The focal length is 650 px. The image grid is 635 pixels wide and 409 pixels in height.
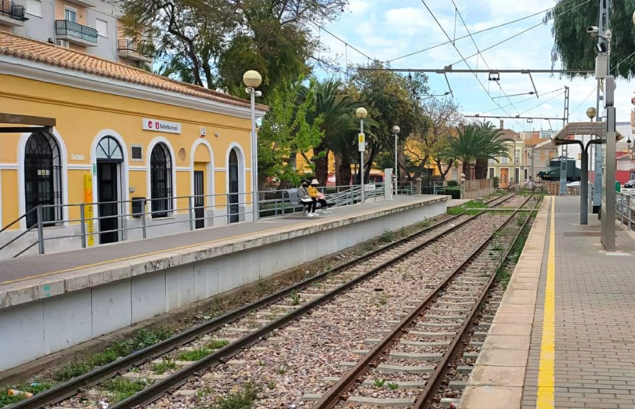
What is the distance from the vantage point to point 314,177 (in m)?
38.2

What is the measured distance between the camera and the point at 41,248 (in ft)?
35.8

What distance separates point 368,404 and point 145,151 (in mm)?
13072

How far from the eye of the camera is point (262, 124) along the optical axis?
104 feet

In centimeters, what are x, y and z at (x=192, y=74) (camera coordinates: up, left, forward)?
(658, 632, 3262)

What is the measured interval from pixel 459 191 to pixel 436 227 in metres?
25.5

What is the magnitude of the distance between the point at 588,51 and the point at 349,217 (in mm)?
15765

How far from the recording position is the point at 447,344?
8641mm

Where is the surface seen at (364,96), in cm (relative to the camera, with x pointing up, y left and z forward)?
(742, -322, 4438)

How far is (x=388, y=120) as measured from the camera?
45.0m

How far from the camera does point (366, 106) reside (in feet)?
142

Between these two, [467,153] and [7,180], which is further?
[467,153]

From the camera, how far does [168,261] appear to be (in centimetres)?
1005

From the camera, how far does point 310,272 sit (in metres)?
15.6

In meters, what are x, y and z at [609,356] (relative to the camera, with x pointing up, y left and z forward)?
(-1.45, -2.79, 6.17)

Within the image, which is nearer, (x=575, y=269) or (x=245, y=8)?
(x=575, y=269)

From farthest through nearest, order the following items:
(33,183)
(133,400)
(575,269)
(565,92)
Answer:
(565,92) → (33,183) → (575,269) → (133,400)

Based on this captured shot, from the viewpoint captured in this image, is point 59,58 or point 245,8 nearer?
point 59,58

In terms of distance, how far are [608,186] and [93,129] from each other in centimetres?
1200

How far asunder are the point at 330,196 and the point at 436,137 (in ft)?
128

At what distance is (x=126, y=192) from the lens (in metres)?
17.1

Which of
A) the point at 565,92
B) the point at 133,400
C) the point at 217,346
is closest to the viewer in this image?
the point at 133,400

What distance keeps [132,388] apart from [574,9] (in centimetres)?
2725
